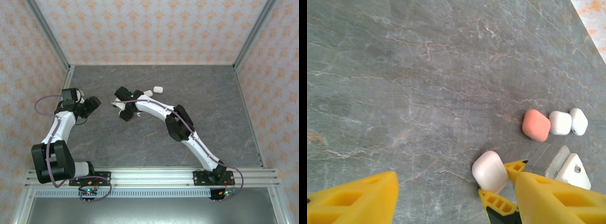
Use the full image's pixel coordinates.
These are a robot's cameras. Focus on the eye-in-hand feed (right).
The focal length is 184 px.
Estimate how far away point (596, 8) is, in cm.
41.1
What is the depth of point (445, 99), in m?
0.222
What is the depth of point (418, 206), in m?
0.206
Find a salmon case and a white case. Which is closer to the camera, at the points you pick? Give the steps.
Salmon case: pixel (535, 125), depth ≈ 29.2 cm
White case: pixel (560, 123), depth ≈ 33.5 cm
Depths: 29.2 < 33.5
Closer to the camera: salmon case
